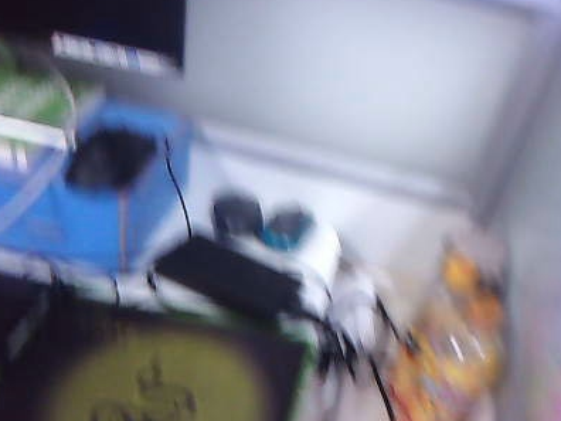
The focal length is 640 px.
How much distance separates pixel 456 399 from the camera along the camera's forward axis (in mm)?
608

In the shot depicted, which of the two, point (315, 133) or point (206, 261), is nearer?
point (206, 261)

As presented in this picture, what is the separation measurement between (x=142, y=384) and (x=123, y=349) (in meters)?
0.05

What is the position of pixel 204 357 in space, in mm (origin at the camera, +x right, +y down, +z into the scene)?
(-77, 152, 673)

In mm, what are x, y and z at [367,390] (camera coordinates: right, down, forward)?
(102, 212, 746)

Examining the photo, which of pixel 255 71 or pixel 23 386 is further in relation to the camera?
pixel 255 71

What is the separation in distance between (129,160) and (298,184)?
0.24m

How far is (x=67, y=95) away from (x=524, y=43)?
53.3cm

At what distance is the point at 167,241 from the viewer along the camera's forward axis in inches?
31.63

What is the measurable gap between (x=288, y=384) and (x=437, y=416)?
15.4 centimetres

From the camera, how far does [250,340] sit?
27.36 inches

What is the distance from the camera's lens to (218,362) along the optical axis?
671mm

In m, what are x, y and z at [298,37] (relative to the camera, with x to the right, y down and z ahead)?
(0.021, -0.200, 0.752)

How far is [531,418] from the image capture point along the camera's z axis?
481 mm

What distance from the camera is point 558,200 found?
1.797 feet

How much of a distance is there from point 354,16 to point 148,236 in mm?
349

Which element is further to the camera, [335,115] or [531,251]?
[335,115]

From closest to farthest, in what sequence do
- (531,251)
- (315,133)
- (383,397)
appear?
(531,251)
(383,397)
(315,133)

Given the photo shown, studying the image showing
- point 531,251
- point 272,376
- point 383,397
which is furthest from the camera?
point 383,397

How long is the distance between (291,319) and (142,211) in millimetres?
207

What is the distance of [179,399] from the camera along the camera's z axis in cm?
63.3

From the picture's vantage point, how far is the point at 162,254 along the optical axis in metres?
0.75

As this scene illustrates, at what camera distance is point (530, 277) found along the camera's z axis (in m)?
0.57
